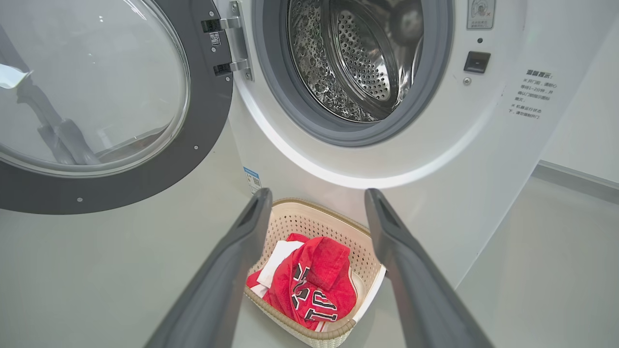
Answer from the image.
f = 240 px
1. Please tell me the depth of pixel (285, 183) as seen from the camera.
572 mm.
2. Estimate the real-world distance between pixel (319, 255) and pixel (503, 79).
364 mm.
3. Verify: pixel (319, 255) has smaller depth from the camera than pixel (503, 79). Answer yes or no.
No.
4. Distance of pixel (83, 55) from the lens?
306 mm.
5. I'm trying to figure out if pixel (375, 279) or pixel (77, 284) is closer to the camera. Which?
Pixel (375, 279).
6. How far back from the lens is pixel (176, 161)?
439 mm.
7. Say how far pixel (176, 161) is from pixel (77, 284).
466 mm.
